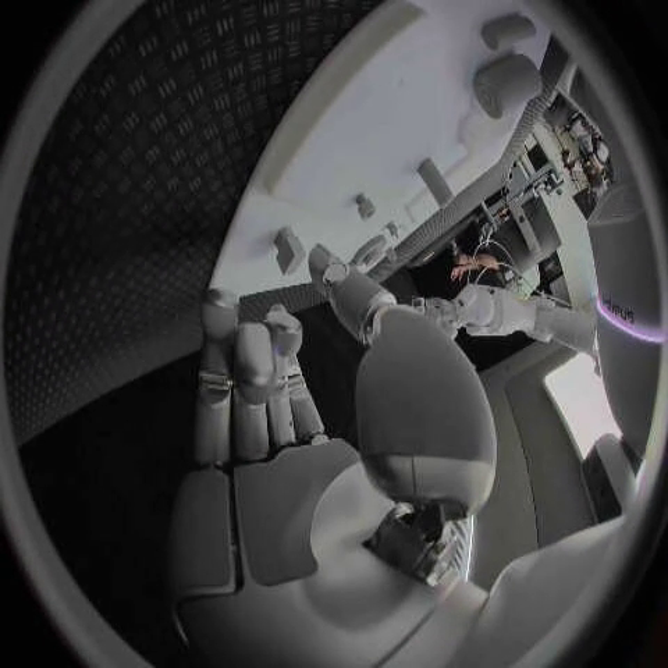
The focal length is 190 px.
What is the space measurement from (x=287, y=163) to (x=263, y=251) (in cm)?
8.4

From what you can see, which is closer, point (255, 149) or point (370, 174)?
point (255, 149)

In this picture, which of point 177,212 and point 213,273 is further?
point 213,273

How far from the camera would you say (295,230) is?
14.8cm

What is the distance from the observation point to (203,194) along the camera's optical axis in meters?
0.07

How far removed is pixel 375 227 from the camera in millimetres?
238

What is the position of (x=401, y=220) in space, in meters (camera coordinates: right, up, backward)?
(0.116, 0.145, -0.267)

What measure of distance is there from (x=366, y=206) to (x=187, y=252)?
12.8cm

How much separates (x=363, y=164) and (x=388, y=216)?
141 millimetres

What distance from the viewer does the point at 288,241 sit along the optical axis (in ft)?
0.44

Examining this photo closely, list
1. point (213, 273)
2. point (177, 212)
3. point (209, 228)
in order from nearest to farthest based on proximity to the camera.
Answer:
1. point (177, 212)
2. point (209, 228)
3. point (213, 273)

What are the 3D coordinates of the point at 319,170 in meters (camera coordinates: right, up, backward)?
(-0.005, 0.071, -0.087)

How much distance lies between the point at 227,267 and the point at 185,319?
0.07 meters

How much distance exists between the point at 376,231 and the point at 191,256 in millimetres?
238

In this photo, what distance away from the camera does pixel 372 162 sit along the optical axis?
10.2 centimetres

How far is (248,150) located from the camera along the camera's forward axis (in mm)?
72

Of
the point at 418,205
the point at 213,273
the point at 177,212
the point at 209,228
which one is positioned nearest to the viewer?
the point at 177,212

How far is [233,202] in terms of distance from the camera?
3.64 inches

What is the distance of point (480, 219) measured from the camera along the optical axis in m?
1.04

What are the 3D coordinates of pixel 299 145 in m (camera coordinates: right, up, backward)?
(-0.013, 0.068, -0.069)

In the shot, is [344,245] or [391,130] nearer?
[391,130]

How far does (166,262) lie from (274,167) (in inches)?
3.24

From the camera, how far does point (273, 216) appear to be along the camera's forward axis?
119 millimetres
